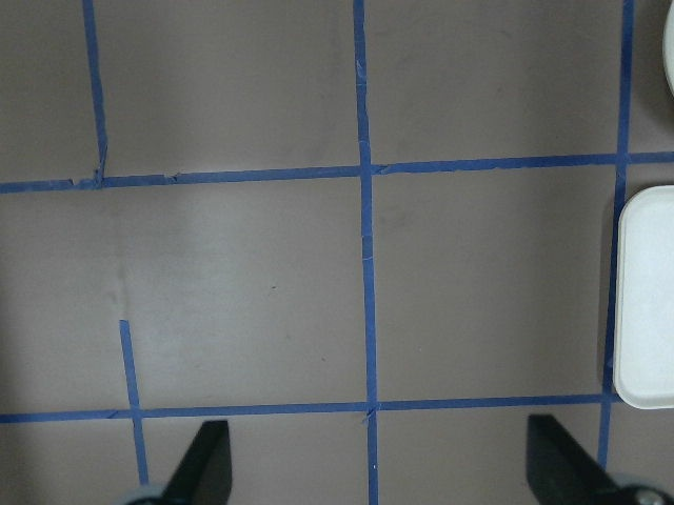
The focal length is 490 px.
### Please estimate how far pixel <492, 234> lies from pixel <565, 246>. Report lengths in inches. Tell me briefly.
About 2.8in, straight-line.

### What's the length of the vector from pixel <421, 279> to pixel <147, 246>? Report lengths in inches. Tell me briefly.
approx 10.6in

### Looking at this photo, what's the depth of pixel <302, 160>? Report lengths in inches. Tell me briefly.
Looks like 18.2in.

